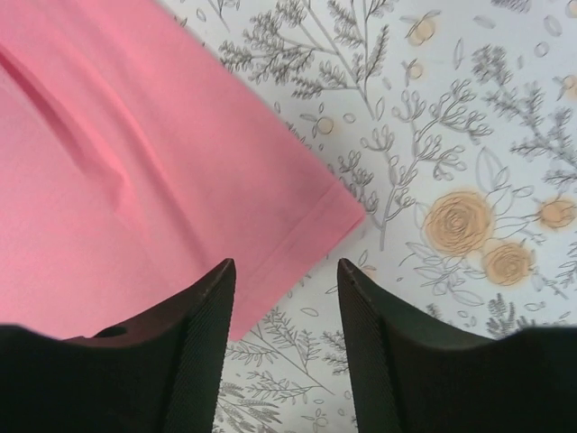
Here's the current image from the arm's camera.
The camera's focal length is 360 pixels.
Depth check: which is nearer the camera, the spot at (461, 149) or the spot at (277, 391)? -> The spot at (461, 149).
Guess how far the spot at (416, 176) is from the lens. -> 201 millimetres.
Let me know the depth of the spot at (252, 157). -> 201 millimetres.
From the camera, how far is the spot at (39, 144)? -> 205 millimetres.
What's the distance from my viewpoint to the spot at (237, 329)? -> 230 millimetres.
